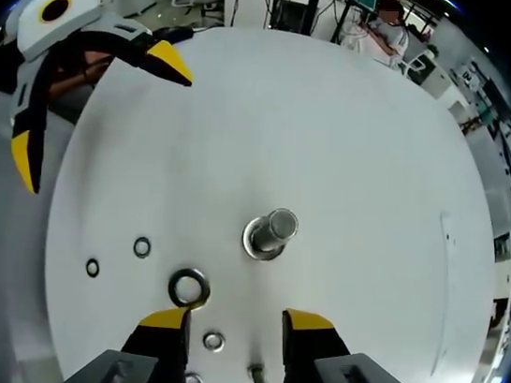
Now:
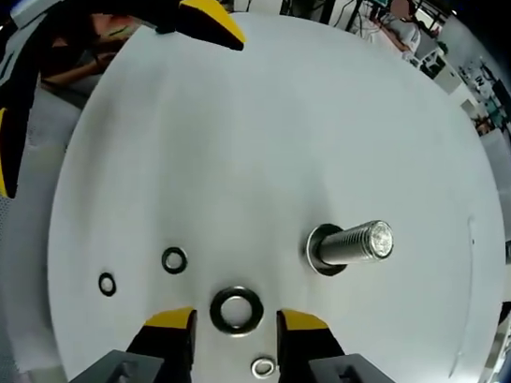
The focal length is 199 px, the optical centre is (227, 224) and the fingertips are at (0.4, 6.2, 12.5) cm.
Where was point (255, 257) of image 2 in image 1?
[203, 246]
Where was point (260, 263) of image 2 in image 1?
[208, 250]
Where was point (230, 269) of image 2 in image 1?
[183, 254]
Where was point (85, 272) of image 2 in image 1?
[76, 259]
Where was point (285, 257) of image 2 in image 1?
[227, 245]
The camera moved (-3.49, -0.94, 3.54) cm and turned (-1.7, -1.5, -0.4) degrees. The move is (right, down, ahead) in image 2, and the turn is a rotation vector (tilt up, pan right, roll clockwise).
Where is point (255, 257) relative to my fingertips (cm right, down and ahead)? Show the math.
In image 1: (203, 246)
Lens distortion: small
With the camera's turn undone = (203, 246) rotated by (1.7, 1.5, 0.4) degrees = (208, 240)
Shift in x = 208 - 255 = -47 px
Pixels from centre = 208 - 227 = -19 px
Depth = (focal length · move right - pixels from centre · move ahead) / shift = (199 · (-3.49) - (-19) · 3.54) / (-47) = (-694.51 - (-67.26)) / (-47) = -627.25 / (-47) = 13.3 cm
Right of the camera = (x - centre x) · depth / focal length = (255 - 227) · 13.3 / 199 = 1.9 cm
Down from the camera = (y - centre y) · depth / focal length = (257 - 224) · 13.3 / 199 = 2.2 cm
From the fingertips = (right, down, depth) - fingertips = (1.9, 2.2, 13.3) - (0.4, 6.2, 12.5) = (1.5, -4.0, 0.8) cm
Would the fingertips close on that exact spot? no
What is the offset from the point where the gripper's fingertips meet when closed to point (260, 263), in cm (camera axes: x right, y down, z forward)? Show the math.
In image 1: (208, 250)
Lens distortion: small
With the camera's turn undone = (208, 250) rotated by (1.7, 1.5, 0.4) degrees = (213, 244)
Shift in x = 213 - 260 = -47 px
Pixels from centre = 213 - 227 = -14 px
Depth = (focal length · move right - pixels from centre · move ahead) / shift = (199 · (-3.49) - (-14) · 3.54) / (-47) = (-694.51 - (-49.56)) / (-47) = -644.95 / (-47) = 13.7 cm
Right of the camera = (x - centre x) · depth / focal length = (260 - 227) · 13.7 / 199 = 2.3 cm
Down from the camera = (y - centre y) · depth / focal length = (263 - 224) · 13.7 / 199 = 2.7 cm
From the fingertips = (right, down, depth) - fingertips = (2.3, 2.7, 13.7) - (0.4, 6.2, 12.5) = (1.9, -3.5, 1.2) cm
Would the fingertips close on that exact spot? no
